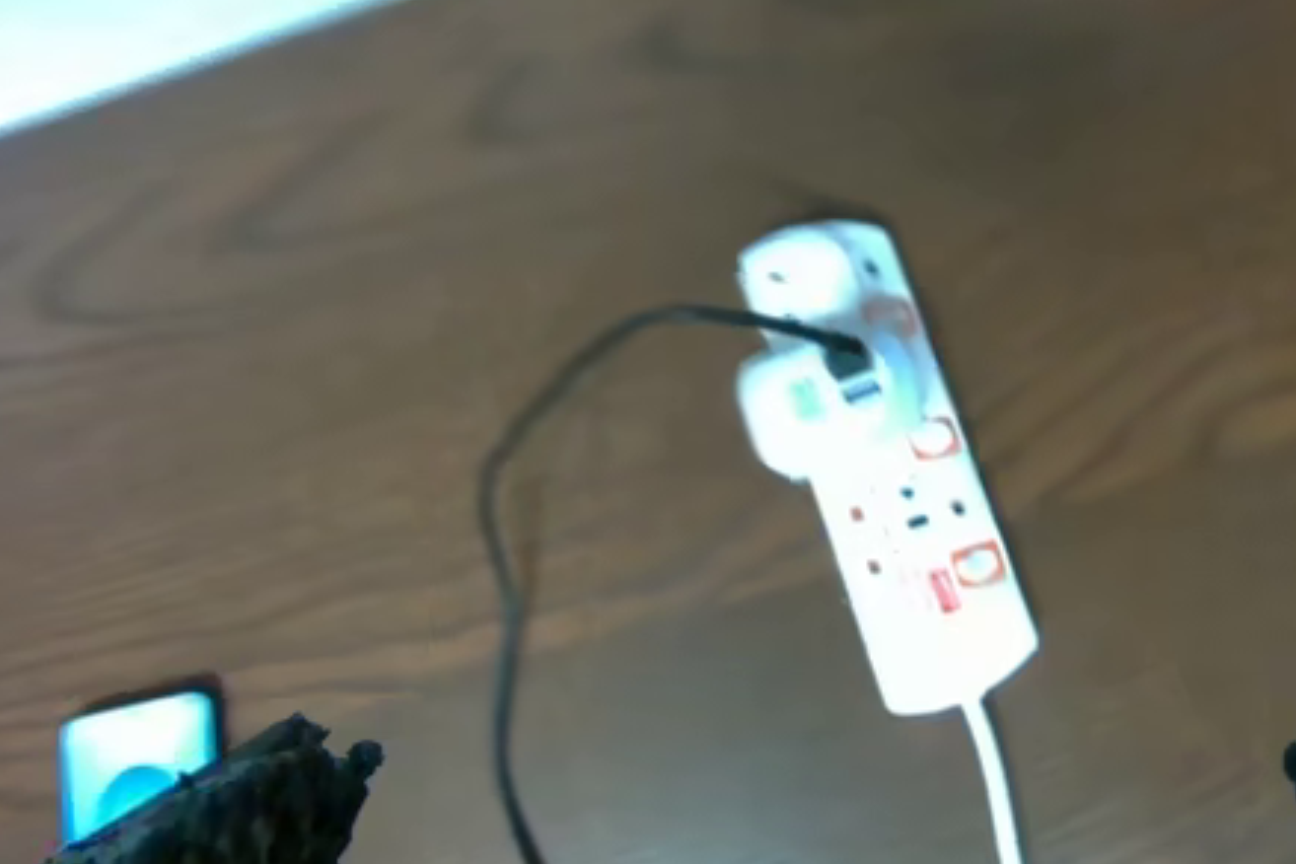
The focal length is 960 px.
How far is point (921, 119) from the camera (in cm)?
45.0
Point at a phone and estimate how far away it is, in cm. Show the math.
Pixel: (140, 753)
Opposite edges: (60, 786), (223, 696)
Apparent size = sqrt((223 - 60)^2 + (786 - 696)^2) = 186 px
Physical size: about 8.0 cm
Distance = focal length * physical size / apparent size = 960 * 8.0 / 186 = 41.3 cm
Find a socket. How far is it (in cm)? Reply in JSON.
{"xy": [877, 498], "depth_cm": 39.0}
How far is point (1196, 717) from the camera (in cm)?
38.3
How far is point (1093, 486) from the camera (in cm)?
40.7
